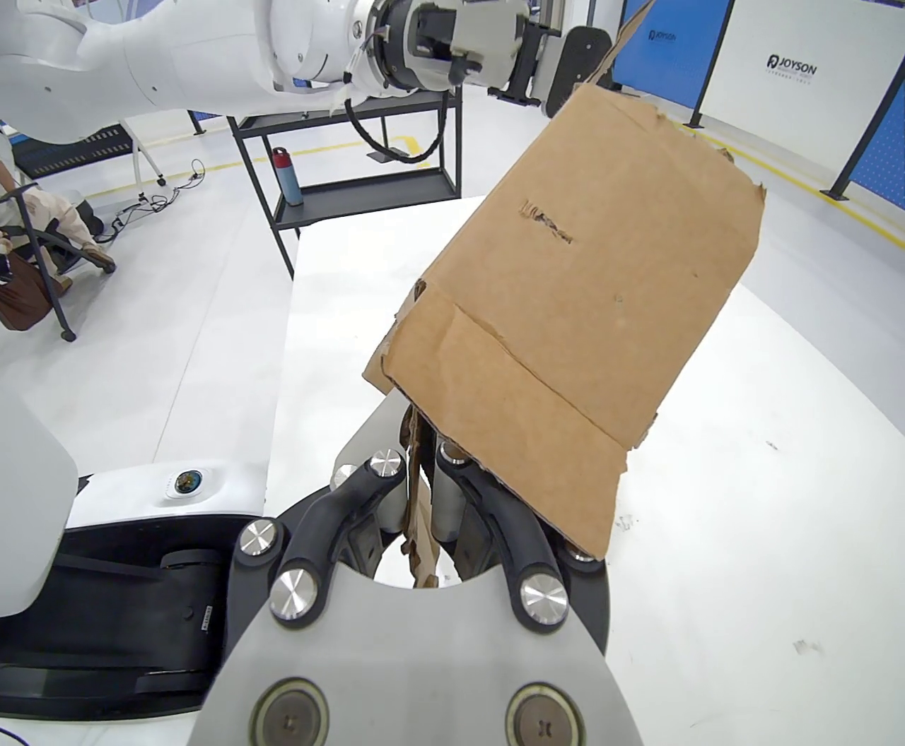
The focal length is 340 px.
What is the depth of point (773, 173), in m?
2.12
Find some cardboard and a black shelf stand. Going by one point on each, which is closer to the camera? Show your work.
Cardboard: at (541, 342), depth ≈ 8.2 cm
Black shelf stand: at (410, 187), depth ≈ 135.1 cm
Depths: 8.2 < 135.1
Closer: cardboard
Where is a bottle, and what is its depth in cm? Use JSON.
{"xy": [287, 177], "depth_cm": 123.2}
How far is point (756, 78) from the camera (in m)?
2.11
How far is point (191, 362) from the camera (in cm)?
117.7
